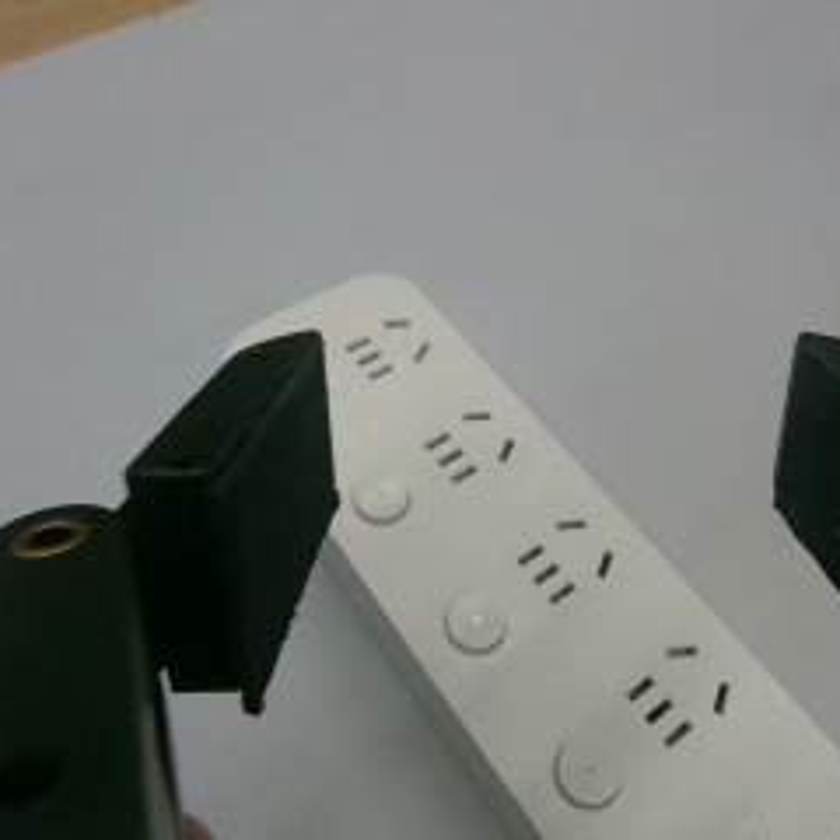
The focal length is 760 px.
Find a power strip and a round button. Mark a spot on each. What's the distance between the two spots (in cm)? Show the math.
Power strip: at (624, 726), depth ≈ 17.6 cm
Round button: at (589, 764), depth ≈ 17.0 cm
Gap in the image plane ≈ 1.1 cm
Depth gap = 17.6 − 17.0 = 0.6 cm
Total distance = √(gap in the image plane² + depth gap²) = √(1.1² + 0.6²) = 1.3 cm
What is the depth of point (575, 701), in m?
0.18
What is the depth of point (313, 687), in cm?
20.5
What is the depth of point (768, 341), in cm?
28.8
